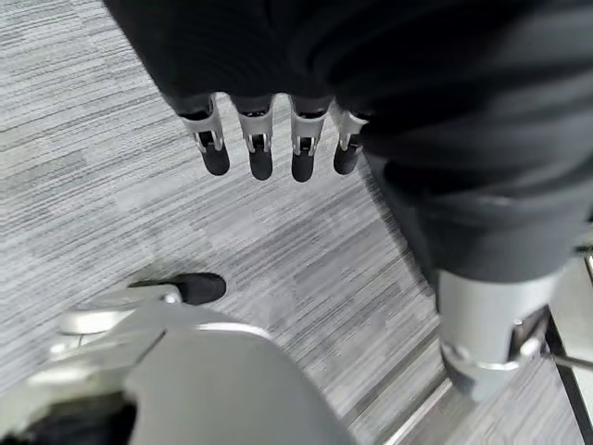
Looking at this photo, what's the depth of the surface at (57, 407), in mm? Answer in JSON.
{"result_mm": 107}
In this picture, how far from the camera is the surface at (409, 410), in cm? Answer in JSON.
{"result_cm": 79.5}
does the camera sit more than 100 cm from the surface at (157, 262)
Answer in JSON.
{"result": false}
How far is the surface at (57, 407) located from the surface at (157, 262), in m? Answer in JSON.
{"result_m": 0.509}
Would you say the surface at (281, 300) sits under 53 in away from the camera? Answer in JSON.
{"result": true}
